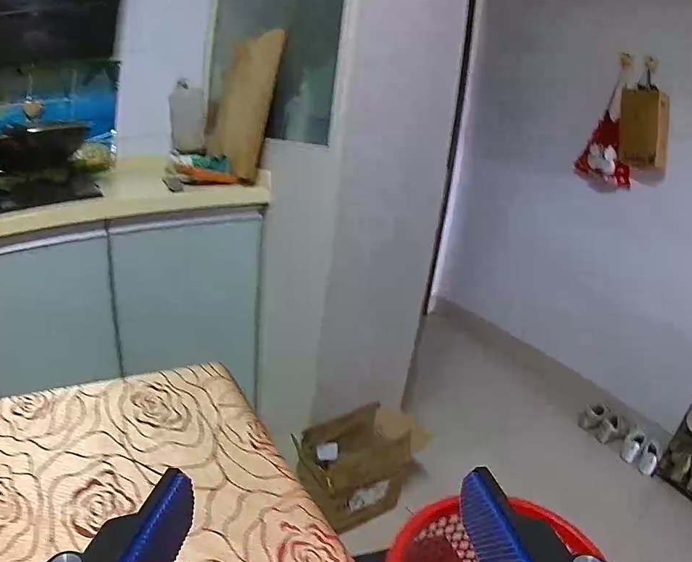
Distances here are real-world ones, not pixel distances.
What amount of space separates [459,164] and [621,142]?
3.064ft

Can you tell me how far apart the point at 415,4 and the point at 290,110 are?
0.374 meters

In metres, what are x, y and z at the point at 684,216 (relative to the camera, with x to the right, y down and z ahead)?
(1.334, -0.326, 1.402)

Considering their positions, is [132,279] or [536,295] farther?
[536,295]

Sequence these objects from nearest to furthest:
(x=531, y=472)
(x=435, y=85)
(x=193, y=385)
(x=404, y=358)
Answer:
1. (x=193, y=385)
2. (x=435, y=85)
3. (x=404, y=358)
4. (x=531, y=472)

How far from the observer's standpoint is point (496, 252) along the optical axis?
7.222ft

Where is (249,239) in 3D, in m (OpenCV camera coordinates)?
(-0.235, -0.105, 1.087)

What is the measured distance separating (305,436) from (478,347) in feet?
4.469

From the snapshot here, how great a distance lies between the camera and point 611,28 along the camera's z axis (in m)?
1.491

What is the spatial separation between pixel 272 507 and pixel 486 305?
2.137 meters

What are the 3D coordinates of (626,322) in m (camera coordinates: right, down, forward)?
(1.210, 0.126, 1.658)

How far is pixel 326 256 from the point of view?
922 millimetres

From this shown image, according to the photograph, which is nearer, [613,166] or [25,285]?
[25,285]

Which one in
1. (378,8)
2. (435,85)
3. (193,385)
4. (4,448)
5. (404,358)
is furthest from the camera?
(404,358)

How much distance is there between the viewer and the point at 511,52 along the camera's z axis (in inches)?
76.12

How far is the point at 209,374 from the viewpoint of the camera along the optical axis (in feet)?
1.545

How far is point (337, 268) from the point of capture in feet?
3.069

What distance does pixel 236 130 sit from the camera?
1.083 meters

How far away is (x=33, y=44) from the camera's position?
0.935 meters

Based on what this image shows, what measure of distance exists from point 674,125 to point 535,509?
5.802 feet

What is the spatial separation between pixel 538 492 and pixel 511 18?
212.4 cm

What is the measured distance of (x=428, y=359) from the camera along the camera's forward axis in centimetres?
198.5
